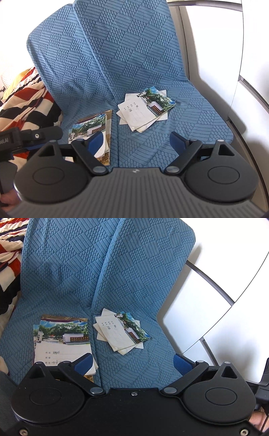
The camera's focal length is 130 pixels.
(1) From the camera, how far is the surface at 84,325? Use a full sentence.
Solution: The estimated depth of the surface at 84,325 from the camera is 0.407 m.
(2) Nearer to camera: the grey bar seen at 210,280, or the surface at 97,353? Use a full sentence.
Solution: Comparing the grey bar seen at 210,280 and the surface at 97,353, the smaller distance from the camera belongs to the surface at 97,353.
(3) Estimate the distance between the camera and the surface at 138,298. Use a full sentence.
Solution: Looking through the camera, the surface at 138,298 is about 0.581 m away.
